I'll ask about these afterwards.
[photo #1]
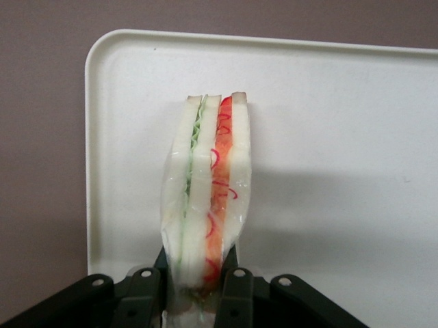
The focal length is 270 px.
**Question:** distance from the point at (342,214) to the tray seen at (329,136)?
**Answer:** 7.1 centimetres.

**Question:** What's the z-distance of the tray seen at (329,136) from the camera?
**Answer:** 23.0 centimetres.

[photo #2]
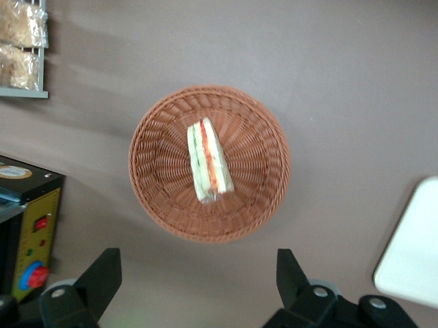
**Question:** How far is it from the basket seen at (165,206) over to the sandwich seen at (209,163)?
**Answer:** 15.7 centimetres.

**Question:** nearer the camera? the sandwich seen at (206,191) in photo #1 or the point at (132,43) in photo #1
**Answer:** The sandwich seen at (206,191) in photo #1.

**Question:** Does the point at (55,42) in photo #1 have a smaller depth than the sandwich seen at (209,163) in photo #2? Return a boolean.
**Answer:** True

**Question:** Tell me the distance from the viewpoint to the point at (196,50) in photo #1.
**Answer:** 22.0 centimetres.

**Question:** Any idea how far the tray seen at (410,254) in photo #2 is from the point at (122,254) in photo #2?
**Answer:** 61.9 centimetres.

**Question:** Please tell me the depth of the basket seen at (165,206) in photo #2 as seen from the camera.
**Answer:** 52.8 centimetres.

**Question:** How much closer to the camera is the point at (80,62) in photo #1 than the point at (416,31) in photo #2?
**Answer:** 23.6 centimetres.

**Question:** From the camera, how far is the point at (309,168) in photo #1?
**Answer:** 23.4 centimetres.

